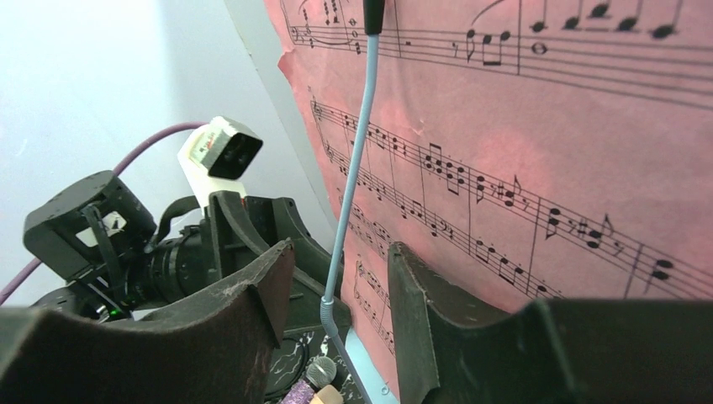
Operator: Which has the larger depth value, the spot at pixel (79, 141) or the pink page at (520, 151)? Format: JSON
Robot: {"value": "spot at pixel (79, 141)"}
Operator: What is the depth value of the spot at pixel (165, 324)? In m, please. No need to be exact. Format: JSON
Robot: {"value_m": 0.06}
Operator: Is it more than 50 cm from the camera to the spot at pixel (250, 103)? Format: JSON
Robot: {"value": true}
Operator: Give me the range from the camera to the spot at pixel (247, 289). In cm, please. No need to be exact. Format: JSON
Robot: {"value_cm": 9}
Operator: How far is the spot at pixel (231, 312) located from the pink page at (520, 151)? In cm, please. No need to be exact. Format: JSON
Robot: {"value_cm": 7}
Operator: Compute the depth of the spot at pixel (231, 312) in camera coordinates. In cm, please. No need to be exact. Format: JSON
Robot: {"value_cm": 8}
